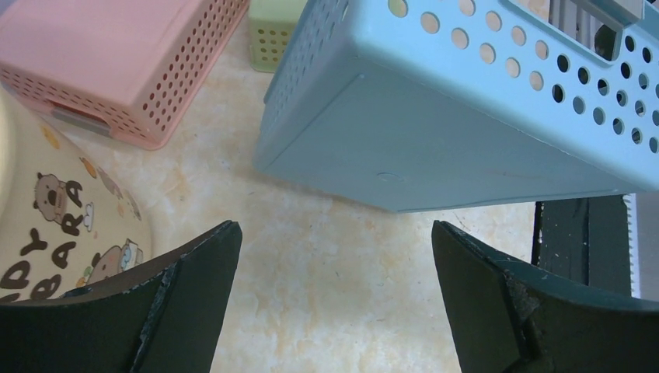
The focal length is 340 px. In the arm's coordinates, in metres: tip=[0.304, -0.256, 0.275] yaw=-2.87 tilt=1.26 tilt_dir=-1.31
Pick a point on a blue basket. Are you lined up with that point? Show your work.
Blue basket: pixel (440, 110)
Spot straight below the gripper: (328, 287)
Offset right in the picture ≈ 0.046 m
Offset up in the picture ≈ 0.050 m
Picture right, in the arm's axes = (cos(yaw), sin(yaw)) = (cos(-2.87), sin(-2.87)) = (-0.963, -0.268)
Picture up, in the arm's axes = (-sin(yaw), cos(yaw)) = (0.268, -0.963)
Move = offset right · picture right + offset up · picture up = 0.046 · (-0.963, -0.268) + 0.050 · (0.268, -0.963) = (-0.031, -0.060) m
Target = tip + move = (0.304, -0.256) + (-0.031, -0.060) = (0.273, -0.316) m
Distance to move = √((-0.031)² + (-0.060)²) = 0.068 m
Lined up (within 0.02 m)? 0.068 ≥ 0.02, so no
